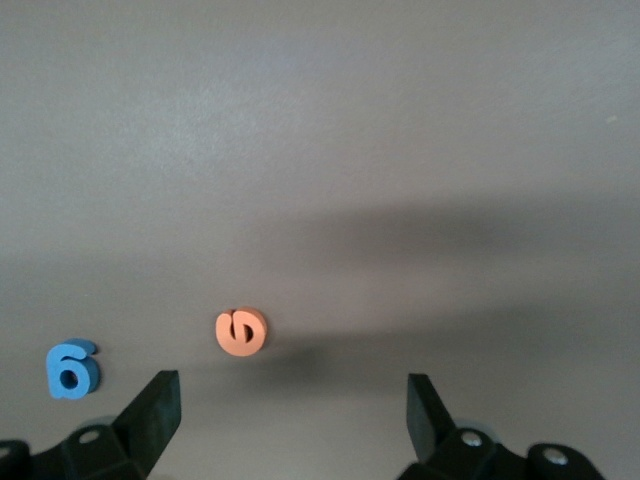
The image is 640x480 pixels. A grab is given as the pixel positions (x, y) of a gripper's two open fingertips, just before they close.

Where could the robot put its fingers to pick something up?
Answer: [[38, 366], [115, 364]]

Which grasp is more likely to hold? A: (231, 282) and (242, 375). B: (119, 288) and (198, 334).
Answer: A

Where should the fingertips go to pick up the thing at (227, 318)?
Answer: [[204, 303], [281, 351]]

